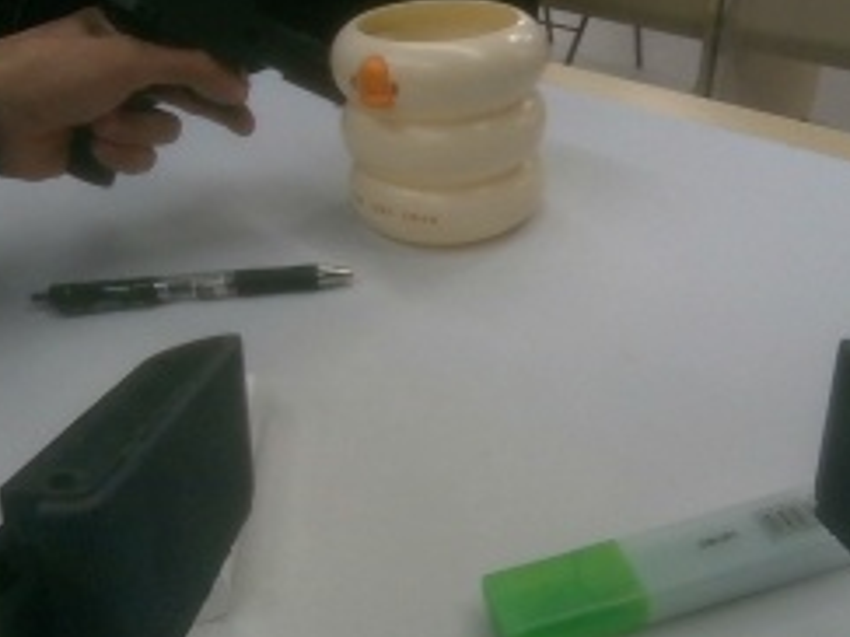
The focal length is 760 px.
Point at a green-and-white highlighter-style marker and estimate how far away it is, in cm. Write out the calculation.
Location: (582, 596)
Edge pixels: (654, 530), (678, 614)
Span in the image = sqrt((678 - 654)^2 + (614 - 530)^2) = 87 px
Actual span ≈ 2.3 cm
Distance = focal length * actual span / span in the image = 760 * 2.3 / 87 = 20.1 cm
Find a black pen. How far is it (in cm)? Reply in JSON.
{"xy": [106, 295], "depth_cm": 34.3}
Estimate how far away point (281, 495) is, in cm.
25.5
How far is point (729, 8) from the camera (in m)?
1.397
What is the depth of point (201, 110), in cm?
37.0
